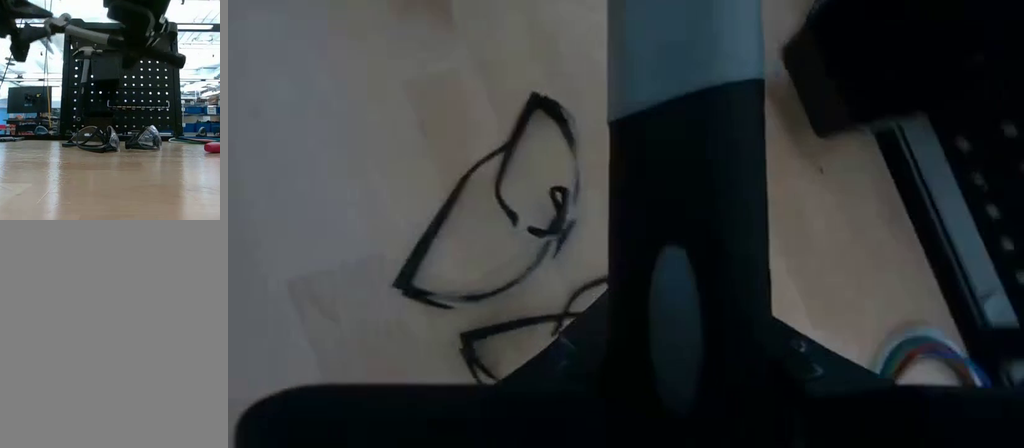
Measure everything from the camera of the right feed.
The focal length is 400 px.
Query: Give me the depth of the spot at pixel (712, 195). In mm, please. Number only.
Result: 60
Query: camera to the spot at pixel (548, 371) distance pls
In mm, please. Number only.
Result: 61
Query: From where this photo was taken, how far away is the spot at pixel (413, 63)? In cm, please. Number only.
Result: 24.1
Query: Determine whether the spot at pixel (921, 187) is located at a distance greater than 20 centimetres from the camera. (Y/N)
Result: Y
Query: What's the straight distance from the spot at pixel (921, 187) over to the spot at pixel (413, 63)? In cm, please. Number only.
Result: 43.6
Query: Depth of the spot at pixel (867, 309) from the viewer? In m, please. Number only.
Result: 0.350
